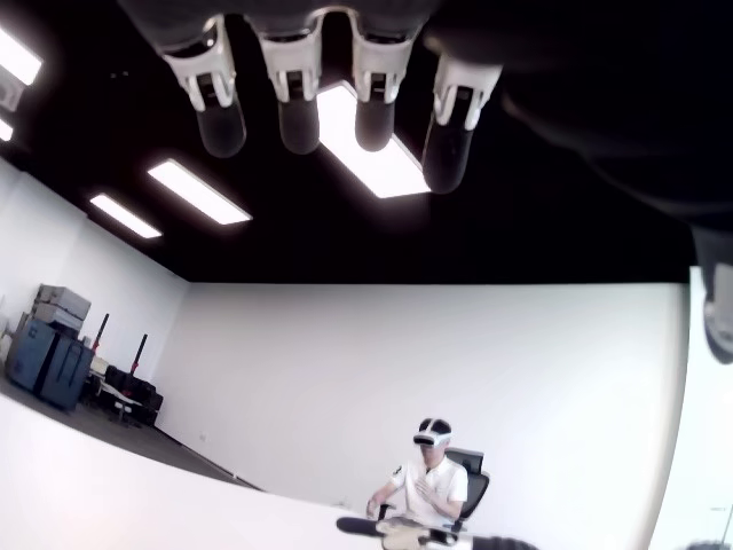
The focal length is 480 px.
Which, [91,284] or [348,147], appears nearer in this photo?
[348,147]

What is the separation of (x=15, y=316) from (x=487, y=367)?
222.70 inches

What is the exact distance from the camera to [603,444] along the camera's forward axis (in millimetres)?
3311

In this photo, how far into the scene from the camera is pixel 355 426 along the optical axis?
4.504m

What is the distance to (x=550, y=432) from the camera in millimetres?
3600

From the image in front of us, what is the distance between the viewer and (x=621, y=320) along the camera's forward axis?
150.86 inches

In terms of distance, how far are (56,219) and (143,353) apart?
2.326 meters

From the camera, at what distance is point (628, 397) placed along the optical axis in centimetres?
341.3

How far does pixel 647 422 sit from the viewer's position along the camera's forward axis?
319.7cm

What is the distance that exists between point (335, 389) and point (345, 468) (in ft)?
2.965

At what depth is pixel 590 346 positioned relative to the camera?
3856mm

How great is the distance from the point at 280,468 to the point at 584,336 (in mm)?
3263

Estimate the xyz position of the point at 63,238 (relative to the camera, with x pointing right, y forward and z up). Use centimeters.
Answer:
(-403.0, 538.7, 51.4)

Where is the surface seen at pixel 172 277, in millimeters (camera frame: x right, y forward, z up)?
(-2852, 6739, -10)

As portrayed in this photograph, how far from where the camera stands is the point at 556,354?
3990mm

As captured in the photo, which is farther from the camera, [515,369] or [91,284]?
[91,284]
